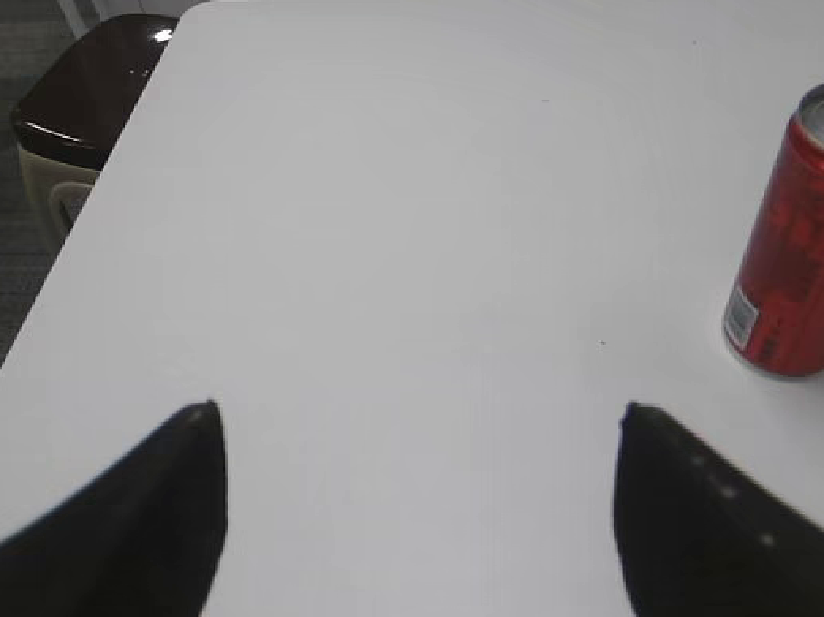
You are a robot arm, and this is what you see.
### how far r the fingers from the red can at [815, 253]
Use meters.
Roughly 0.268 m.

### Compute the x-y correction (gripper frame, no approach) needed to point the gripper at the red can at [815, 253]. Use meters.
Right by 0.168 m and down by 0.042 m.

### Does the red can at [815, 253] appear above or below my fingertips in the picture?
Above.

